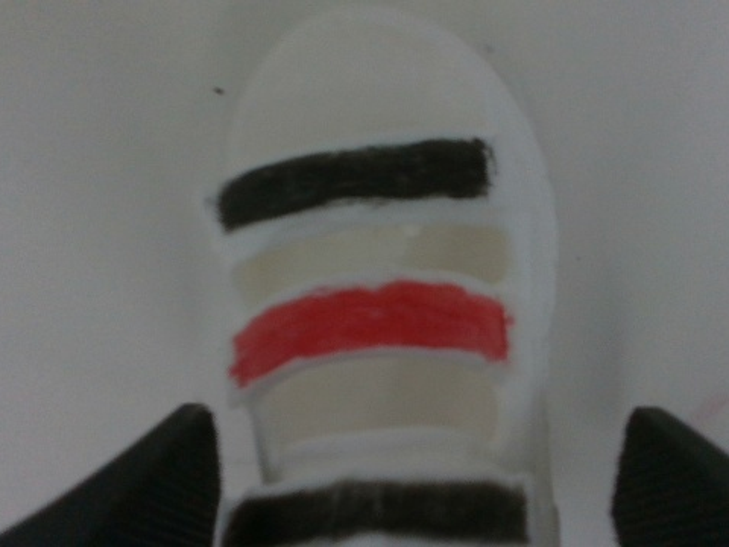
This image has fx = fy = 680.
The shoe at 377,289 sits 9.0 centimeters from the camera.
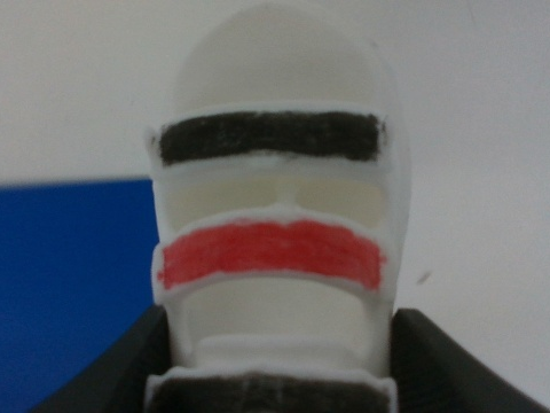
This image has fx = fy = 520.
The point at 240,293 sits 8.6 centimeters from the camera.
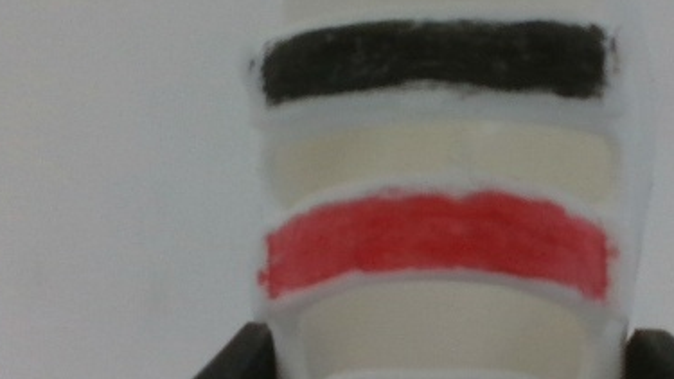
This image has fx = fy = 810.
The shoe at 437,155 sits 8.8 centimeters from the camera.
